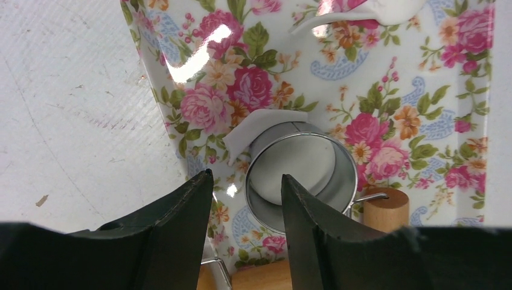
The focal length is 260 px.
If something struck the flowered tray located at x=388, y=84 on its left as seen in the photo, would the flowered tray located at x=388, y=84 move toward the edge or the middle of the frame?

The edge

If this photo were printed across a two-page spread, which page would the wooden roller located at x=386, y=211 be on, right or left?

Right

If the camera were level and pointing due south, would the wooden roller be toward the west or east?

West

